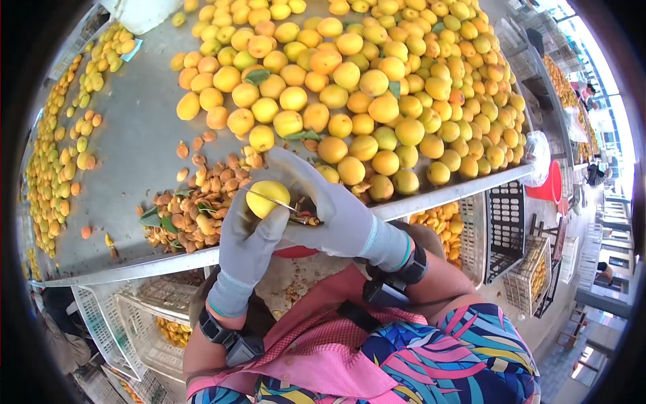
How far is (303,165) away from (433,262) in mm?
212

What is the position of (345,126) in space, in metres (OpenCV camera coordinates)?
(0.020, -0.127, 0.303)

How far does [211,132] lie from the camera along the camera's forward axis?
29.7cm

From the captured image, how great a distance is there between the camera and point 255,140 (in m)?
0.292

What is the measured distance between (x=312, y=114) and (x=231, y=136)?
150mm

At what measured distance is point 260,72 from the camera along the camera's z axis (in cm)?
27.1

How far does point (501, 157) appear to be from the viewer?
1.090 ft

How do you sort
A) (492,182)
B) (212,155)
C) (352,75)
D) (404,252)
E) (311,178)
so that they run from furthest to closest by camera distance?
(492,182) > (212,155) > (352,75) > (404,252) > (311,178)

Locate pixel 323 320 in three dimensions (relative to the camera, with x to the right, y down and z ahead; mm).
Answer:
(-17, 212, 356)

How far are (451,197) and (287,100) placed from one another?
32.6 centimetres

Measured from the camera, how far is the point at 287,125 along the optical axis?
293mm

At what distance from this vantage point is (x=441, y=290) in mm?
251

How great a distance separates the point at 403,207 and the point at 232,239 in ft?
0.827

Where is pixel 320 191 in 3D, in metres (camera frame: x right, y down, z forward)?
(-0.011, -0.017, 0.203)

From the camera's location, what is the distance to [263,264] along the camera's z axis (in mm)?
206

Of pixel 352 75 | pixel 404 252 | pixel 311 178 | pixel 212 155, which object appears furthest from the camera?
pixel 212 155

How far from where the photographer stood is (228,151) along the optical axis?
318mm

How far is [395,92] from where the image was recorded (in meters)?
0.316

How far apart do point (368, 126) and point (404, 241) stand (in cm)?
19.5

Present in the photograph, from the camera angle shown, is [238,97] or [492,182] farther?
[492,182]

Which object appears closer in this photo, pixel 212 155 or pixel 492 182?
pixel 212 155

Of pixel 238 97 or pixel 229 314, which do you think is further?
pixel 238 97

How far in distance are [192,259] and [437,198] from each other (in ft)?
1.378
